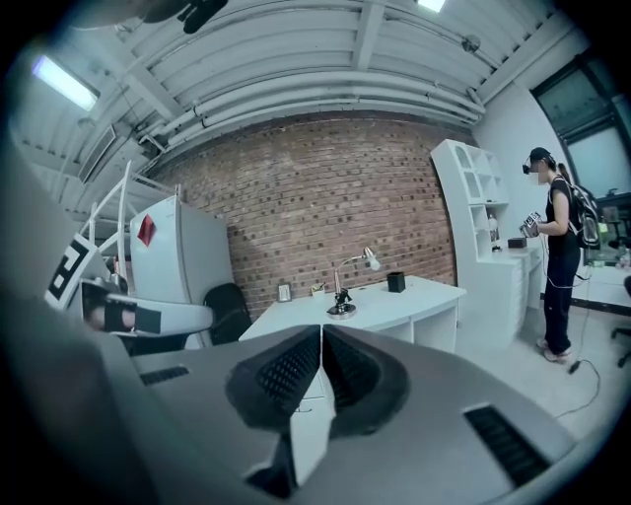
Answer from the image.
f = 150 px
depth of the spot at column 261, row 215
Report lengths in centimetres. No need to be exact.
120 cm.
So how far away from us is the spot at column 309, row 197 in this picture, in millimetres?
1214 mm.
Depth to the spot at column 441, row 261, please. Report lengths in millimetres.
1233 mm.
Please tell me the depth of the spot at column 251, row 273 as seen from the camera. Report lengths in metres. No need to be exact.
1.20 m.
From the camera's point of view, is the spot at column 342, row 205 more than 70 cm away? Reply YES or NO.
YES.
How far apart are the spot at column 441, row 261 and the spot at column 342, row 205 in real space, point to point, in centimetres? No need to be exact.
112 cm.
